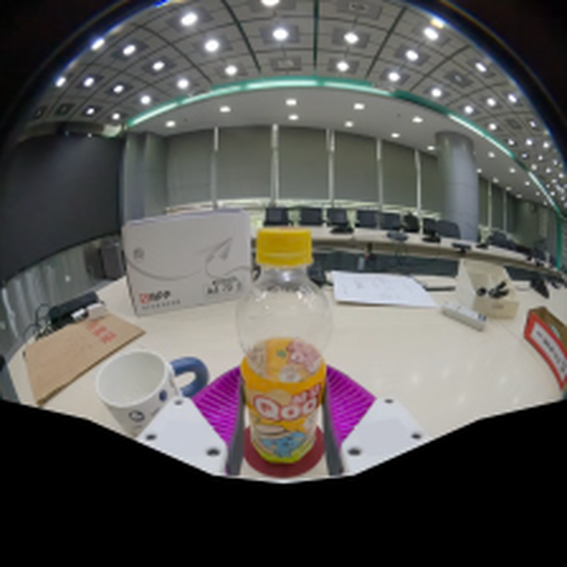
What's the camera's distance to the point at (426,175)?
Around 489.6 cm.
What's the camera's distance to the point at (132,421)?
Around 13.8 cm.
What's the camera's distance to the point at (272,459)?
Around 15.7 cm.
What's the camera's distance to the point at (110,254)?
Around 289.2 cm.
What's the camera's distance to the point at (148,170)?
Around 357.3 cm.
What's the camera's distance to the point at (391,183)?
Around 496.7 cm.
